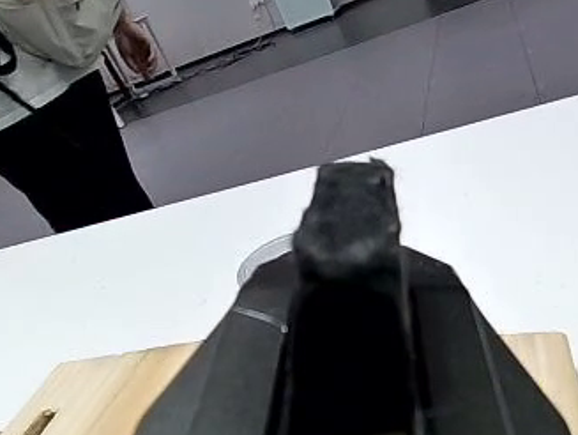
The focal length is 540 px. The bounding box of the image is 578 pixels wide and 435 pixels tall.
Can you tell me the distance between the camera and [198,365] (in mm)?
71

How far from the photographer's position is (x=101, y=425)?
0.740 ft

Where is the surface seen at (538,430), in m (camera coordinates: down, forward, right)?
(0.024, 0.057, 0.028)

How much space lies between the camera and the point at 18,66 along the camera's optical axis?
3.359 feet

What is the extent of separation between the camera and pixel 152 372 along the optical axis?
240 mm

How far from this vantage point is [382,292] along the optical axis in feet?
0.215

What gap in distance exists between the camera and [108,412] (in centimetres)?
23.1

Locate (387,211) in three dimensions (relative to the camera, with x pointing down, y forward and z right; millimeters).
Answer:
(-1, 74, 14)

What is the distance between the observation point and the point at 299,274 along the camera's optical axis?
0.224 ft

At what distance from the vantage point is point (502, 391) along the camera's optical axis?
0.204 ft

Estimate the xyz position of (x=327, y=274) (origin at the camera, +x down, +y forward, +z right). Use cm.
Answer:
(0.7, 6.6, 0.5)

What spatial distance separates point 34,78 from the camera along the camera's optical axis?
103.5 centimetres
